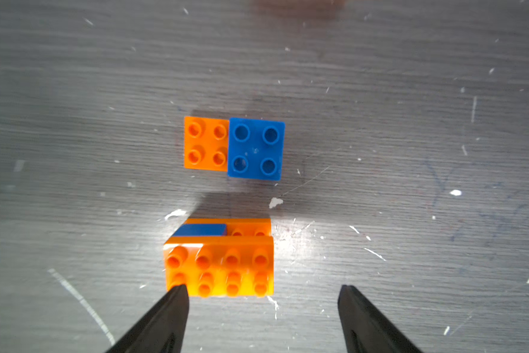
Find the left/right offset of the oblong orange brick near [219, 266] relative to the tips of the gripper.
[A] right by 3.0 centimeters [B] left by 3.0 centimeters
B
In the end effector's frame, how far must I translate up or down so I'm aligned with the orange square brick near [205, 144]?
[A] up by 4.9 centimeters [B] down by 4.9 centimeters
A
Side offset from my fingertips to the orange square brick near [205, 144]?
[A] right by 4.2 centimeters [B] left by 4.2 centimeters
B
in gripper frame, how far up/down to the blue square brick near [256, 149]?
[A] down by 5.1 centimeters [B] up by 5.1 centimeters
B
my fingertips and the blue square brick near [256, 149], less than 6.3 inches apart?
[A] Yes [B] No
A
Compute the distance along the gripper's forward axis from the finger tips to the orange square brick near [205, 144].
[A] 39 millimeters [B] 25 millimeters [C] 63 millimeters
C
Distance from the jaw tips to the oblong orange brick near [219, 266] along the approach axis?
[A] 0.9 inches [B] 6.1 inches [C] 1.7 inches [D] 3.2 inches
A
